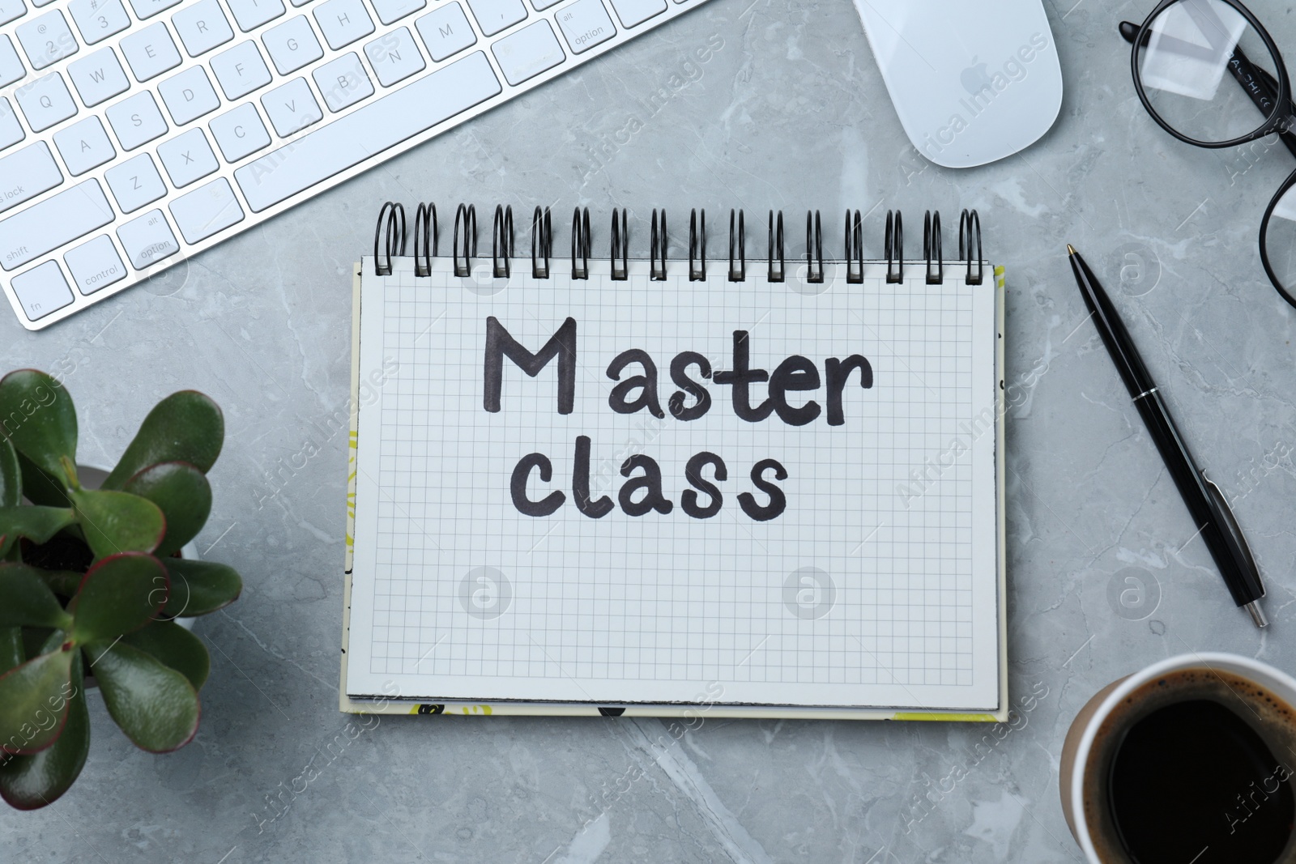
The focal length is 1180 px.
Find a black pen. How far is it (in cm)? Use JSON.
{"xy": [1176, 453], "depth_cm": 38.9}
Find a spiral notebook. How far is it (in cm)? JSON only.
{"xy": [673, 474], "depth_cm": 38.5}
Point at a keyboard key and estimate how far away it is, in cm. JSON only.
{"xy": [367, 132], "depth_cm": 38.9}
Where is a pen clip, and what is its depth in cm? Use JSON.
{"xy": [1233, 527], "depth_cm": 39.2}
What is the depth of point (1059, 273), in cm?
39.8
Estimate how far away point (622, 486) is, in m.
0.385
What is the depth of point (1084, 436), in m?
0.395
